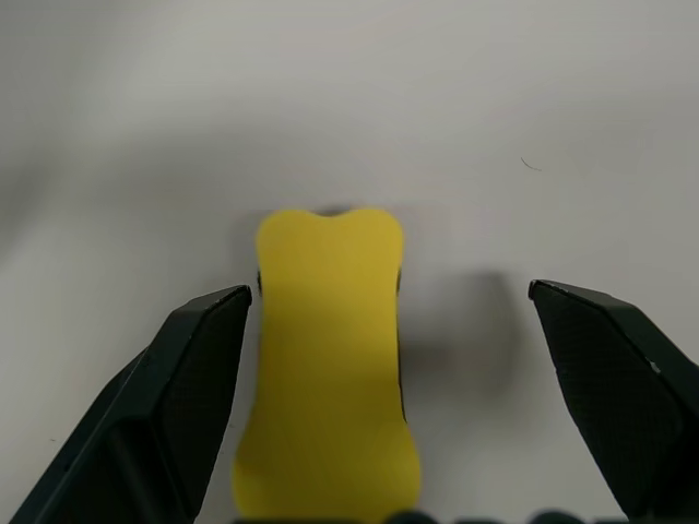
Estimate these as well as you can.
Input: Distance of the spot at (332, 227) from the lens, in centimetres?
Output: 9.9 cm.
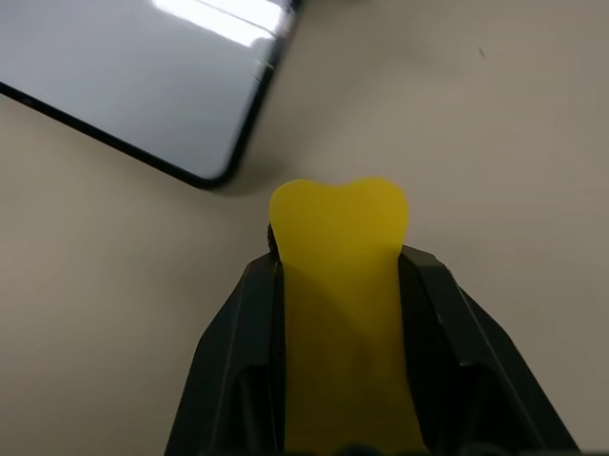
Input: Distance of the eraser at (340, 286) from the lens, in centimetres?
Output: 8.5 cm.
